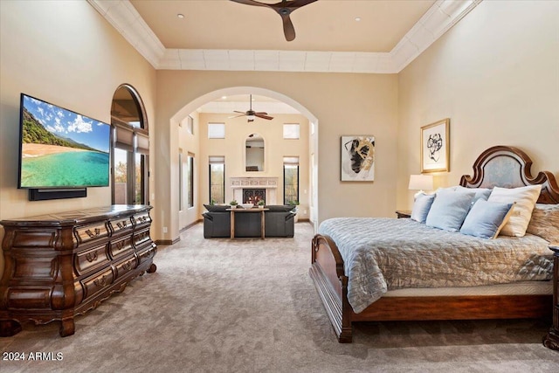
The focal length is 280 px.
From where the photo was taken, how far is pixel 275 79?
5738mm

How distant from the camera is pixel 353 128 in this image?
5.84m

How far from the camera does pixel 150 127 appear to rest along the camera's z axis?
5.44m

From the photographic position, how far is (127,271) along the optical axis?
3205 millimetres

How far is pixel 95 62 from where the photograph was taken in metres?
3.68

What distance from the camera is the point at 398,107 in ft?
19.1

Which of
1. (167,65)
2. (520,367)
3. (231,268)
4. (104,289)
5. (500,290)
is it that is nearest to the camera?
(520,367)

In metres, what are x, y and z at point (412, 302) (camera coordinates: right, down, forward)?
(1.08, 0.94, 2.28)

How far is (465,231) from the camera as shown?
8.68 ft

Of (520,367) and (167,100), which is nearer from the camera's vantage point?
(520,367)

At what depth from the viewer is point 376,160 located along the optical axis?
5.85 meters

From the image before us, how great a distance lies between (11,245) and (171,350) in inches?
61.8

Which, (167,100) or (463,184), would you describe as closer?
(463,184)

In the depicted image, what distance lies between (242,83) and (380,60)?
9.26 ft

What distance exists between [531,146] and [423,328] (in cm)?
217

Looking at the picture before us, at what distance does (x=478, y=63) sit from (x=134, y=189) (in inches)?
209

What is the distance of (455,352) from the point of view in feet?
6.87

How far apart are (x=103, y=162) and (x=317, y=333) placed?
10.4 ft

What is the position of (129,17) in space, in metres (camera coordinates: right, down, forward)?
(-2.22, -2.51, 4.20)

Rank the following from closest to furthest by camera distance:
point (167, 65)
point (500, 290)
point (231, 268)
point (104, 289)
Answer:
point (500, 290)
point (104, 289)
point (231, 268)
point (167, 65)

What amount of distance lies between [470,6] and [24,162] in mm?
5298

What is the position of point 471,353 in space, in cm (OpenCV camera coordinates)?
(141, 123, 208)

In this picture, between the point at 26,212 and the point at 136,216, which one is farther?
the point at 136,216
